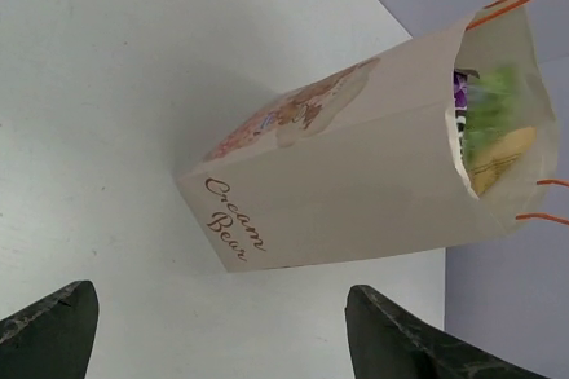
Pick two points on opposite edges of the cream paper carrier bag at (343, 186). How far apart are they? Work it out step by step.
Physical size ≈ 33.1 cm
Edges: (213, 244), (549, 96)
Size in pixels = √((549 − 213)² + (244 − 96)²) = 367 px
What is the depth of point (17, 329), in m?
0.103
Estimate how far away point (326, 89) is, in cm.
40.0
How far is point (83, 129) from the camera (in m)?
0.420
